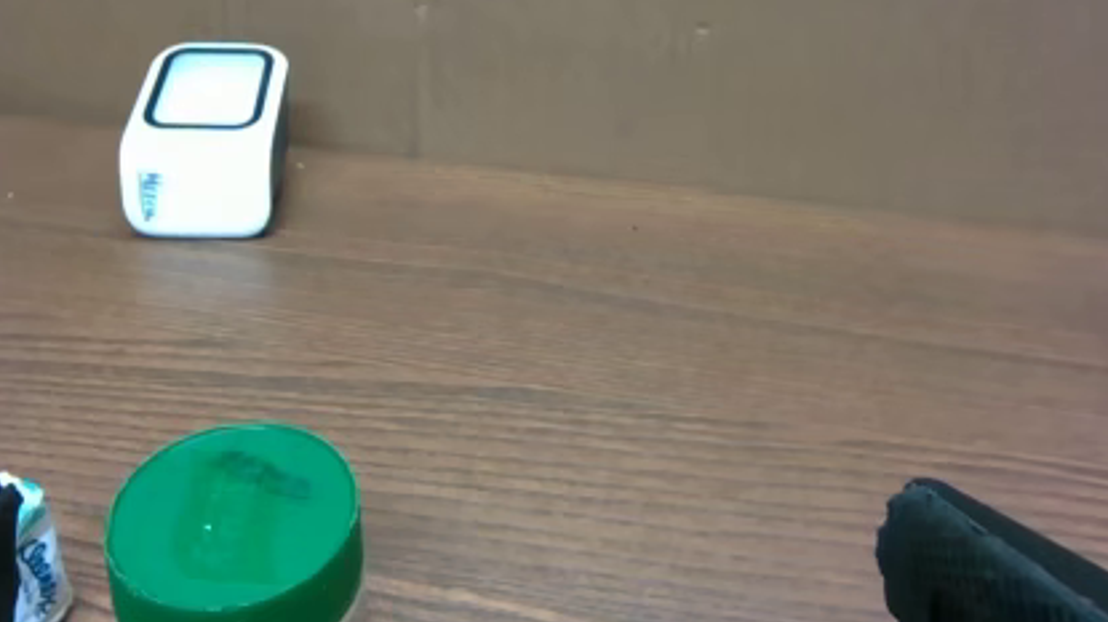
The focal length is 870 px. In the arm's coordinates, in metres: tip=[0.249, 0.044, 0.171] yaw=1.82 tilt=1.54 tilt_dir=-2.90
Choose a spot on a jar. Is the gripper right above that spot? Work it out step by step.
Jar: at (230, 537)
Where the gripper would land: below the image
Gap right in the image: about -0.056 m
Gap up in the image: about 0.084 m
Image right, in the arm's axes = (cos(yaw), sin(yaw)) = (cos(1.82), sin(1.82)) = (-0.247, 0.969)
Image up, in the arm's axes = (-sin(yaw), cos(yaw)) = (-0.969, -0.247)
Move = gap right * image right + gap up * image up = -0.056 * (-0.247, 0.969) + 0.084 * (-0.969, -0.247) = (-0.068, -0.075) m
Target = tip + move = (0.249, 0.044) + (-0.068, -0.075) = (0.181, -0.031) m
Distance to move = sqrt((-0.068)^2 + (-0.075)^2) = 0.101 m
Lined up (within 0.02 m)? 0.101 >= 0.02, so no
